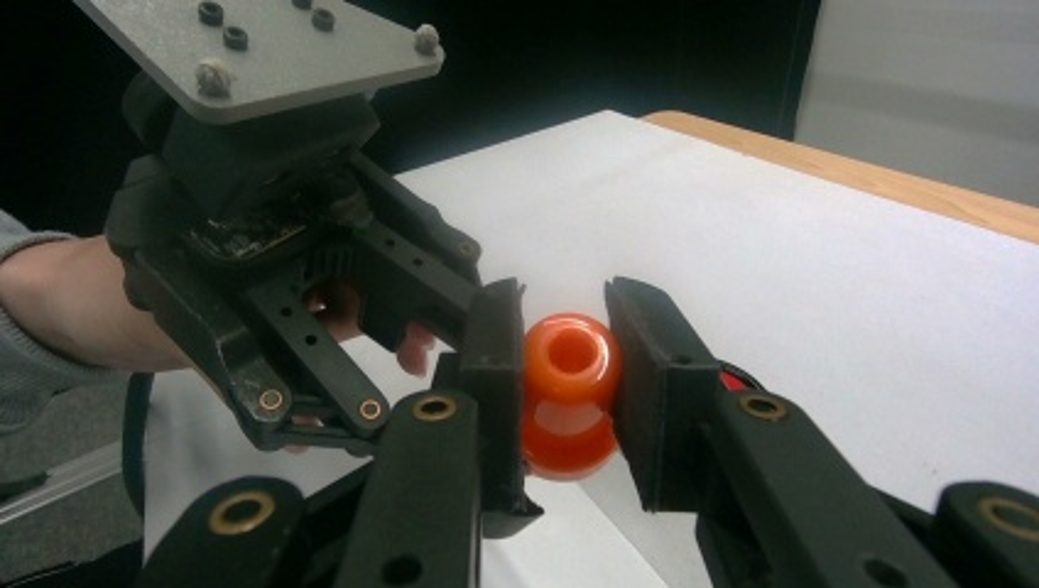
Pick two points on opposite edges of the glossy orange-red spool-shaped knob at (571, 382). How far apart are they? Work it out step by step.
Real size: about 2.9 cm
Endpoints: (569, 479), (574, 315)
Apparent size = sqrt((574 - 569)^2 + (479 - 315)^2) = 164 px
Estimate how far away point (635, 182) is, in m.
0.46
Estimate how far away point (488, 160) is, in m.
0.53
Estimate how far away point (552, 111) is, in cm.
87.4
